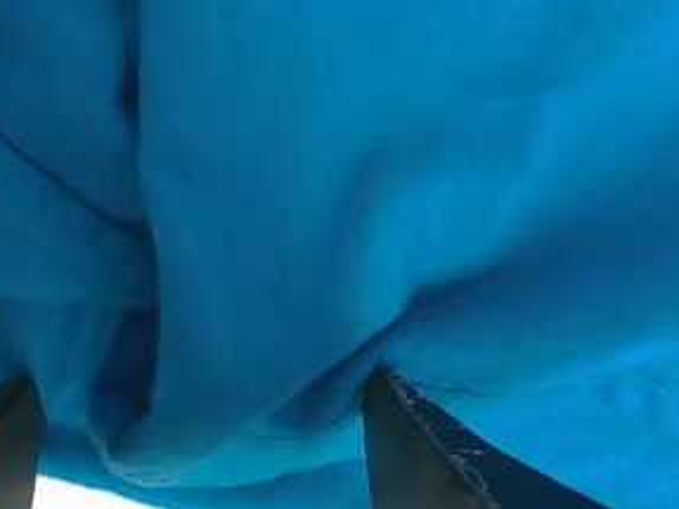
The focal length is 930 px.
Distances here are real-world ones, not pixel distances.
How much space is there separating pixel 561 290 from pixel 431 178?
2.8cm

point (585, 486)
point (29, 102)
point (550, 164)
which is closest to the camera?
point (29, 102)

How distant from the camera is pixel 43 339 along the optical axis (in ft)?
0.43

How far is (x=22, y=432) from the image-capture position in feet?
0.43

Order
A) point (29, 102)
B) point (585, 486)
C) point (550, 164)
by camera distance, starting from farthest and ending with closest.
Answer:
point (585, 486), point (550, 164), point (29, 102)

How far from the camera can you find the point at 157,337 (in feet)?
0.44

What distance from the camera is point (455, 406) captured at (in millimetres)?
154

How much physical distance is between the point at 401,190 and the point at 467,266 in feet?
0.06

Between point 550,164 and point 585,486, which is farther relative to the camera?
point 585,486

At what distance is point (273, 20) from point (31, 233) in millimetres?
42

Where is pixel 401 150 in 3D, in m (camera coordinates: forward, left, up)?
(0.134, -0.008, 0.015)

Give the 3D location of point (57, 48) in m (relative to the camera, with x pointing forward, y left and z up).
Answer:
(0.113, 0.036, 0.026)

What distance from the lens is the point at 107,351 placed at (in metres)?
0.13

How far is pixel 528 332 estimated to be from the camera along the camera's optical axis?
0.14m

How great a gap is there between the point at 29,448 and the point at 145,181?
48 millimetres

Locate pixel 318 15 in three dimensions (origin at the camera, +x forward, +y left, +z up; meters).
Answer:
(0.123, 0.003, 0.031)

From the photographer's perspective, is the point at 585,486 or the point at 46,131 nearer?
the point at 46,131

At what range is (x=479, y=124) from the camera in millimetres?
138

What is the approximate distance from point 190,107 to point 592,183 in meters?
0.06

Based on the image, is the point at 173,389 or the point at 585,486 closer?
the point at 173,389

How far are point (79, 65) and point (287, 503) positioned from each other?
0.281 feet

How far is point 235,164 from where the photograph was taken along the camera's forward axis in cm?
12.3

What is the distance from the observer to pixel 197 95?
0.12 metres
